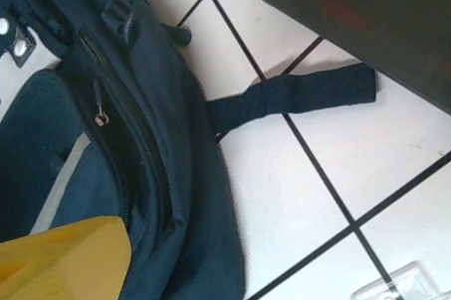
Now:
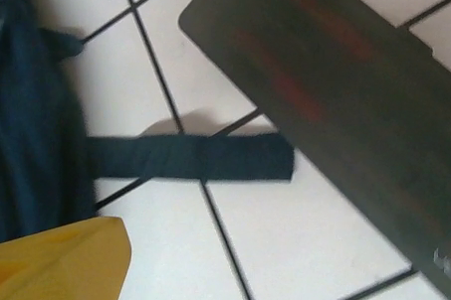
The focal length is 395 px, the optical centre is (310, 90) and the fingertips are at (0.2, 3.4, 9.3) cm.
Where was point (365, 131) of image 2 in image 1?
[406, 23]
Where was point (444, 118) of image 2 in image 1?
out of view
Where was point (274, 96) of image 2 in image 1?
[327, 19]
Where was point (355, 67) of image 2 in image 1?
out of view
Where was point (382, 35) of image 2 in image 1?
out of view
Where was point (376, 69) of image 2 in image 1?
out of view
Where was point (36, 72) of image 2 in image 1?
[159, 46]
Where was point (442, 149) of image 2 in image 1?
out of view
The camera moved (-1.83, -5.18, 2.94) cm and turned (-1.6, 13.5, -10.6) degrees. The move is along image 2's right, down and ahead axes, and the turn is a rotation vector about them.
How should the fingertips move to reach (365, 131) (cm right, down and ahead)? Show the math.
In image 1: (406, 23)
Lens distortion: small
Corrected for the turn = (406, 23) rotated by (1.6, -13.5, 10.6) degrees = (323, 24)
Parallax in y = 24 − 131 = -107 px
Pixels from centre = 24 − 90 = -66 px
Depth = (focal length × move down − pixels from centre × move ahead) / parallax = (395 × (-5.18) − (-66) × 2.94) / (-107) = (-2046.1 − (-194.04)) / (-107) = -1852.06 / (-107) = 17.3 cm
Right of the camera = (x − centre x) × depth / focal length = (365 − 310) × 17.3 / 395 = 2.4 cm
Down from the camera = (y − centre y) × depth / focal length = (131 − 90) × 17.3 / 395 = 1.8 cm
From the fingertips = (right, down, depth) − fingertips = (2.4, 1.8, 17.3) − (0.2, 3.4, 9.3) = (2.2, -1.6, 8.0) cm
If I closed now, would that point be between the fingertips? no
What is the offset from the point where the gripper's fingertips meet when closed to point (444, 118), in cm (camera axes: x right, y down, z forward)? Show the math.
In image 1: out of view, so can't triangulate
Depth ≈ 15.8 cm
Right of the camera = (x − centre x) × depth / focal length = (444 − 310) × 15.8 / 395 = 5.4 cm
Down from the camera = (y − centre y) × depth / focal length = (118 − 90) × 15.8 / 395 = 1.1 cm
From the fingertips = (right, down, depth) − fingertips = (5.4, 1.1, 15.8) − (0.2, 3.4, 9.3) = (5.2, -2.3, 6.5) cm
If I closed now, would that point be between the fingertips? no
